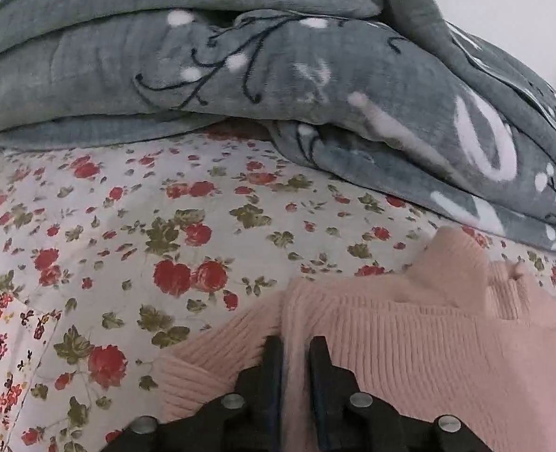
Question: What margin of depth does the spot at pixel (x=452, y=169) have over the spot at pixel (x=360, y=348) (inches)?
Answer: 3.7in

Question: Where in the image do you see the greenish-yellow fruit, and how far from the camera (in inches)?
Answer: No greenish-yellow fruit in view, so I can't say.

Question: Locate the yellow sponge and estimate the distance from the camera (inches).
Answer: I can't spot any yellow sponge.

Question: Locate a pale pink ribbed knit sweater with one point.
Answer: (x=438, y=358)

Question: please estimate depth for the spot at pixel (x=148, y=409)
[inches]
Answer: 3.7in

